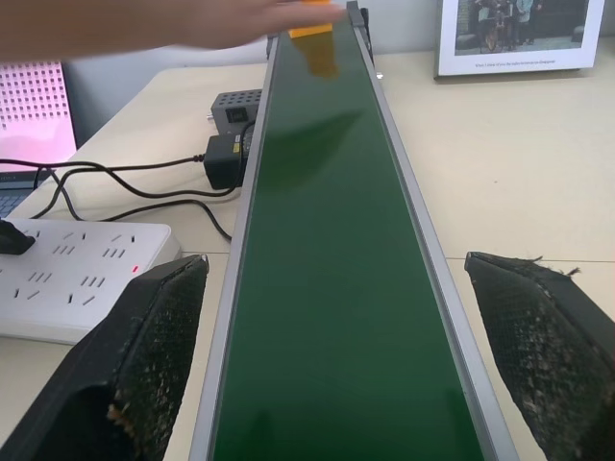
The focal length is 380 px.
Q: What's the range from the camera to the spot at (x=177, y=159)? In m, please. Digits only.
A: 0.414
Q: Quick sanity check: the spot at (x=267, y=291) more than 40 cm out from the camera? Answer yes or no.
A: no
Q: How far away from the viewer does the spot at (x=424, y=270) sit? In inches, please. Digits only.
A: 6.5
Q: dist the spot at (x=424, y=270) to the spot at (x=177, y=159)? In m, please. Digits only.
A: 0.328
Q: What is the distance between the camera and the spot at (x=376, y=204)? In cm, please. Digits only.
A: 20.3
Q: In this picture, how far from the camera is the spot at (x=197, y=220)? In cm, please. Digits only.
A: 33.6
